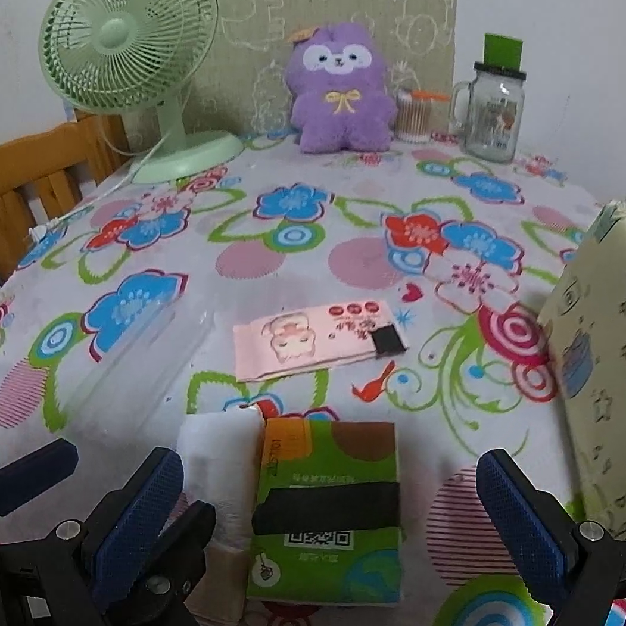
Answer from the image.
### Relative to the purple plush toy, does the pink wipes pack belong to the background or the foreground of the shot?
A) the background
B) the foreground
B

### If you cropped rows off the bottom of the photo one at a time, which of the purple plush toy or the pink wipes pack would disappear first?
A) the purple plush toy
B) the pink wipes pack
B

